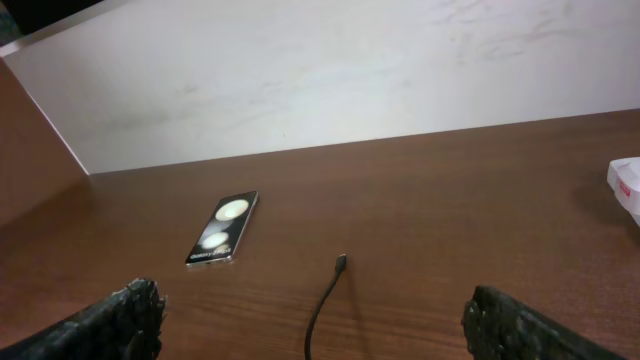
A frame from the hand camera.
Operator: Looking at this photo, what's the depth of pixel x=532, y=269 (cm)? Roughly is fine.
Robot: around 29 cm
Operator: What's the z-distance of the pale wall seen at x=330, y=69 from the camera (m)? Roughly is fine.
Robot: around 0.61 m
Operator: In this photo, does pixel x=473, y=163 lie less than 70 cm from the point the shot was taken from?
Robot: yes
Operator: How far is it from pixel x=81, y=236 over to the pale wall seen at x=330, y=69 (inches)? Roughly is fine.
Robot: around 23 in
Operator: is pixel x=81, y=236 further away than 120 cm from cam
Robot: no
